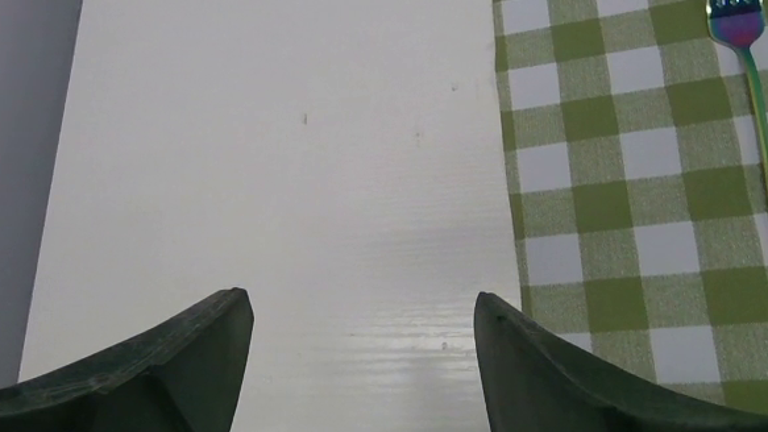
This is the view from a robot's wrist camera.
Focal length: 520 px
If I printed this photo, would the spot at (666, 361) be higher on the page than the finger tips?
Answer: No.
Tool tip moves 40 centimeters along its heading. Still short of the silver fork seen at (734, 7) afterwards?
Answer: No.
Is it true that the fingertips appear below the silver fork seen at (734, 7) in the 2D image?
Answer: Yes.
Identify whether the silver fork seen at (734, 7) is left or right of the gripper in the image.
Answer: Right.
